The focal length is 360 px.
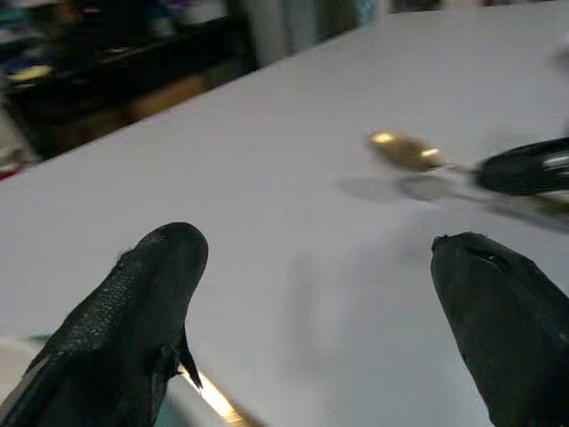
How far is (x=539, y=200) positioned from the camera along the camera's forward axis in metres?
0.272

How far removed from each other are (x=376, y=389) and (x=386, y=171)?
21.7cm

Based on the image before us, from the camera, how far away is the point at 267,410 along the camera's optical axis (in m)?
0.190

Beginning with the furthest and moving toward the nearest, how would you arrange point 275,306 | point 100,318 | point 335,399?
point 275,306 > point 335,399 > point 100,318

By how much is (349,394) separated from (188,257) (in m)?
0.138

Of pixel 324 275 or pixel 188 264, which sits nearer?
pixel 188 264

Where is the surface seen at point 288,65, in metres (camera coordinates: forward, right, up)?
(0.863, 0.003, 0.355)

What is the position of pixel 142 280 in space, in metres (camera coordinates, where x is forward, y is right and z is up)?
(0.069, -0.027, -0.013)

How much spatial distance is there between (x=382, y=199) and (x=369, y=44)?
27.46 inches

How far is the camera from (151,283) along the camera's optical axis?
0.069 meters

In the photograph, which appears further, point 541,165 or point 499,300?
point 541,165

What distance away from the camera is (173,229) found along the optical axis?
8.6 cm

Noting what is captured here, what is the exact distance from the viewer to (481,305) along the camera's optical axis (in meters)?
0.078

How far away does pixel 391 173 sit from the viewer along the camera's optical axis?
34.4 centimetres

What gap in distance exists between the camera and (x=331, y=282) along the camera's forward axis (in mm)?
251

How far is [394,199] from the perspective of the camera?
31.3 centimetres

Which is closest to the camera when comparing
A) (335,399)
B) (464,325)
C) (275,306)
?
(464,325)

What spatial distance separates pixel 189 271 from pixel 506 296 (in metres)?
0.069

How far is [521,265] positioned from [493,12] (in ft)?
3.408

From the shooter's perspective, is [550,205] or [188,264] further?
[550,205]

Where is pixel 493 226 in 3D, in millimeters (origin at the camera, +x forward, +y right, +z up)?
(261, 150, -9)

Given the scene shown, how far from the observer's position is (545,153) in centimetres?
23.5

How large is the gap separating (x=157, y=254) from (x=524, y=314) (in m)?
0.072
